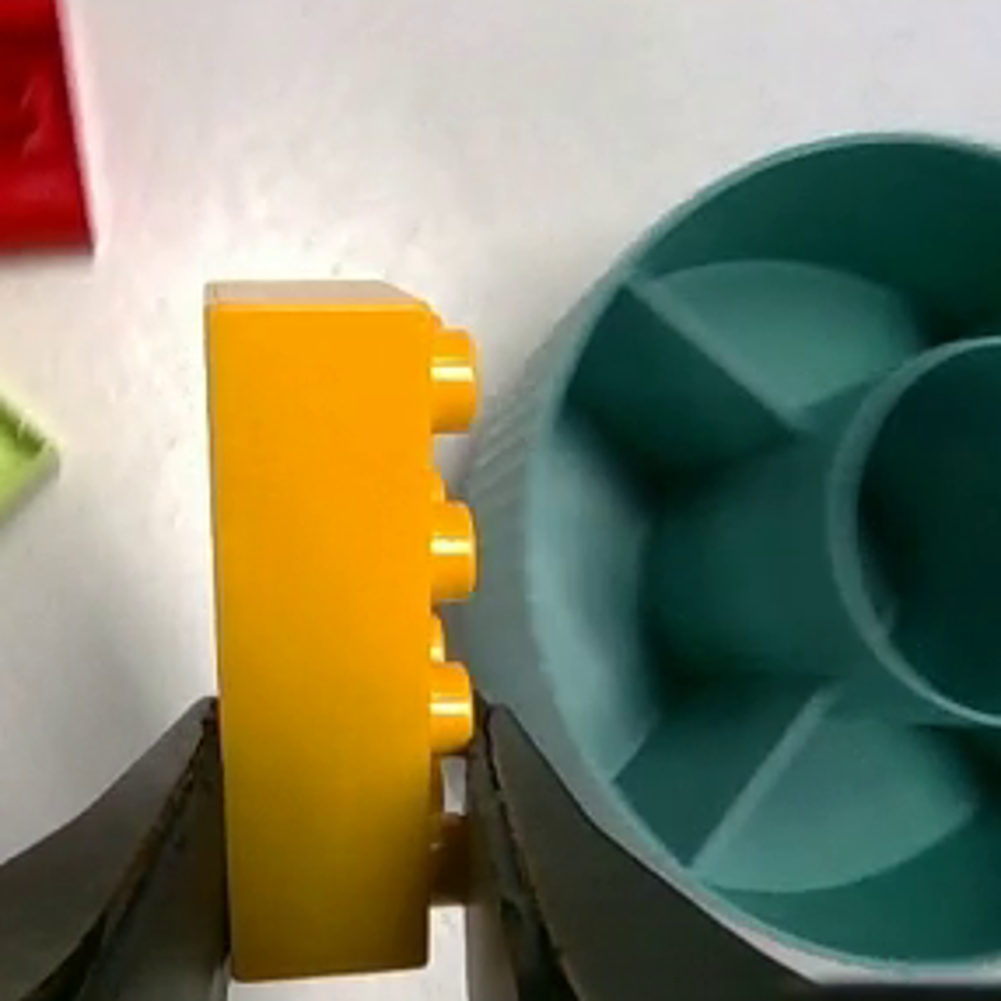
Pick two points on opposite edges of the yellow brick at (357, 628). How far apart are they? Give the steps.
True span ≈ 2.0 cm
Edge pixels: (218, 634), (439, 626)
Span in the image = √((439 - 218)² + (634 - 626)²) = 221 px
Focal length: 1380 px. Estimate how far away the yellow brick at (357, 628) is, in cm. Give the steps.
Depth = focal length · true span / span in the image = 1380 · 2.0 / 221 = 12.5 cm
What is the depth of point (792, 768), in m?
0.30
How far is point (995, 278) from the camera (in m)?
0.27
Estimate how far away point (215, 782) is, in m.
0.12
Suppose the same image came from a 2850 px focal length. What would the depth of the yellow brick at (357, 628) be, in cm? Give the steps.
Depth = focal length · true span / span in the image = 2850 · 2.0 / 221 = 25.8 cm
